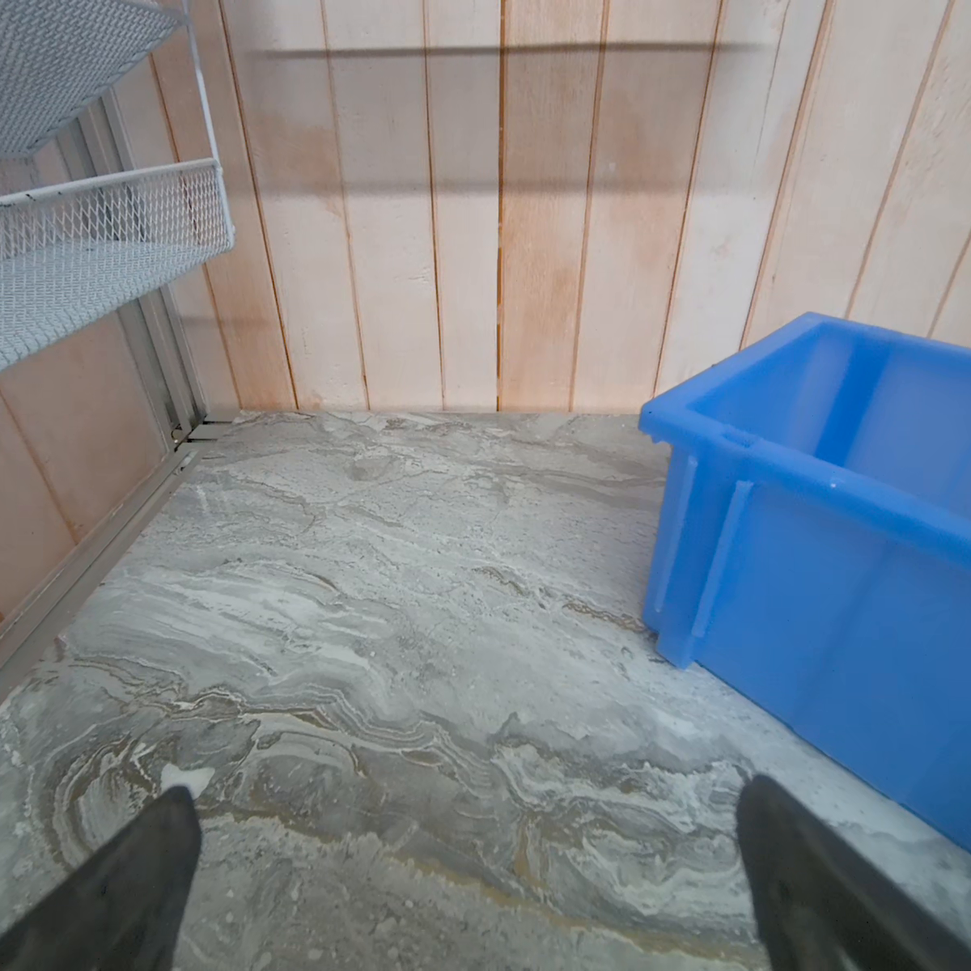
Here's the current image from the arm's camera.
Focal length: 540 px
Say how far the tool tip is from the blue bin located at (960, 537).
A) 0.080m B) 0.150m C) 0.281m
B) 0.150m
